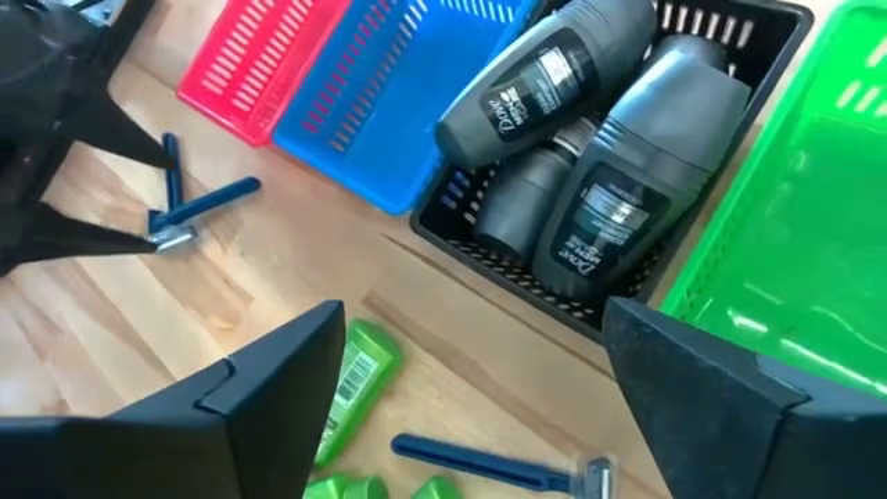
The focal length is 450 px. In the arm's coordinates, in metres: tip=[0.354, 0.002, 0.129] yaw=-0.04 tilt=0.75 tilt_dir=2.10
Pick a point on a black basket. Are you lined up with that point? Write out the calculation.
Black basket: pixel (762, 49)
Where the gripper would land if lowered vertically: (585, 345)
Gap right in the picture ≈ 0.088 m
Gap up in the picture ≈ 0.121 m
Picture right, in the arm's axes = (cos(yaw), sin(yaw)) = (cos(-0.04), sin(-0.04)) = (0.999, -0.040)
Picture up, in the arm's axes = (-sin(yaw), cos(yaw)) = (0.040, 0.999)
Move = gap right × picture right + gap up × picture up = 0.088 × (0.999, -0.040) + 0.121 × (0.040, 0.999) = (0.093, 0.117) m
New position = tip + move = (0.354, 0.002) + (0.093, 0.117) = (0.447, 0.119) m
Length of the move = √(0.093² + 0.117²) = 0.149 m
Lined up (within 0.02 m)? 0.149 ≥ 0.02, so no
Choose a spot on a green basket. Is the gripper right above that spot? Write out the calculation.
Green basket: pixel (780, 289)
Where the gripper would land if lowered vertically: (585, 345)
Gap right in the picture ≈ 0.087 m
Gap up in the picture ≈ 0.024 m
Picture right, in the arm's axes = (cos(yaw), sin(yaw)) = (cos(-0.04), sin(-0.04)) = (0.999, -0.040)
Picture up, in the arm's axes = (-sin(yaw), cos(yaw)) = (0.040, 0.999)
Move = gap right × picture right + gap up × picture up = 0.087 × (0.999, -0.040) + 0.024 × (0.040, 0.999) = (0.088, 0.020) m
New position = tip + move = (0.354, 0.002) + (0.088, 0.020) = (0.442, 0.022) m
Length of the move = √(0.088² + 0.020²) = 0.090 m
Lined up (within 0.02 m)? 0.090 ≥ 0.02, so no
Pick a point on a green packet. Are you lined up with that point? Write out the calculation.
Green packet: pixel (374, 354)
Where the gripper would land if lowered vertically: (585, 345)
Gap right in the picture ≈ -0.107 m
Gap up in the picture ≈ -0.004 m
Picture right, in the arm's axes = (cos(yaw), sin(yaw)) = (cos(-0.04), sin(-0.04)) = (0.999, -0.040)
Picture up, in the arm's axes = (-sin(yaw), cos(yaw)) = (0.040, 0.999)
Move = gap right × picture right + gap up × picture up = -0.107 × (0.999, -0.040) + (-0.004) × (0.040, 0.999) = (-0.107, 0.000) m
New position = tip + move = (0.354, 0.002) + (-0.107, 0.000) = (0.247, 0.002) m
Length of the move = √((-0.107)² + 0.000²) = 0.107 m
Lined up (within 0.02 m)? 0.107 ≥ 0.02, so no
